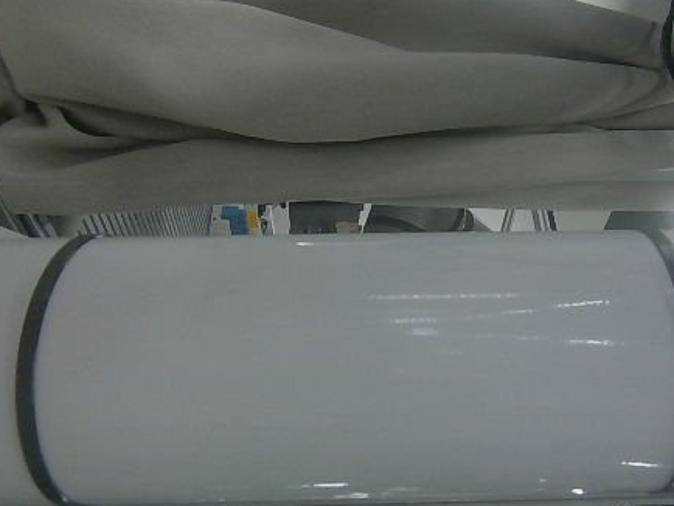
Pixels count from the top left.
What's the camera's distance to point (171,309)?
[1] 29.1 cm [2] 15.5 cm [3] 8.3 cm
1
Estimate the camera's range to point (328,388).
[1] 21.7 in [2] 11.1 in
2
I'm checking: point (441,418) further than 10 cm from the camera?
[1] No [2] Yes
2
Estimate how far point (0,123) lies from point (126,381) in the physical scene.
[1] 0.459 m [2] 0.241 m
1
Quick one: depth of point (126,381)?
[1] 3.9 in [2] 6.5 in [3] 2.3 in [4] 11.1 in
4
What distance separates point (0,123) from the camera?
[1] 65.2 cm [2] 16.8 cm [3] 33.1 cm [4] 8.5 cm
1
